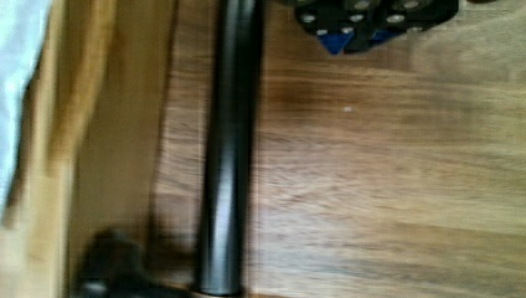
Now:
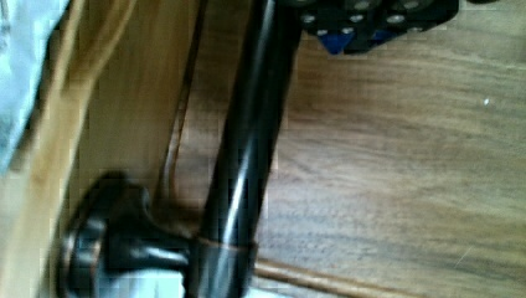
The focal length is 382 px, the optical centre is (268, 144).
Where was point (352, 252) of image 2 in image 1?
hidden
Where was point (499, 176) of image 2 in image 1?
[365, 179]
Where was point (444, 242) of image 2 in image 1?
[318, 245]
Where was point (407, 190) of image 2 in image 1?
[281, 199]
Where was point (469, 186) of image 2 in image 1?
[338, 191]
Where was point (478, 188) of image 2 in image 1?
[346, 191]
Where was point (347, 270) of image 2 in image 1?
hidden
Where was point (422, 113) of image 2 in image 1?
[290, 125]
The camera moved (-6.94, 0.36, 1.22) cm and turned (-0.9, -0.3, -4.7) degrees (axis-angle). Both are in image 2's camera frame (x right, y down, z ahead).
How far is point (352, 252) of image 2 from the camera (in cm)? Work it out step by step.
Match in image 1: hidden, so can't triangulate
Depth by eye ≈ 20.6 cm
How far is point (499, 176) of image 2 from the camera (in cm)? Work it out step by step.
Match in image 1: (365, 179)
Lens distortion: small
Without the rotation = (365, 179) rotated by (0.9, 0.3, 4.7) degrees = (364, 181)
Disparity in x = 364 − 499 = -135 px
Pixels from centre = 364 − 268 = 96 px
Depth = (focal length × move right − pixels from centre × move ahead) / disparity = (382 × (-6.94) − 96 × 1.22) / (-135) = (-2651.08 − 117.12) / (-135) = -2768.2 / (-135) = 20.5 cm
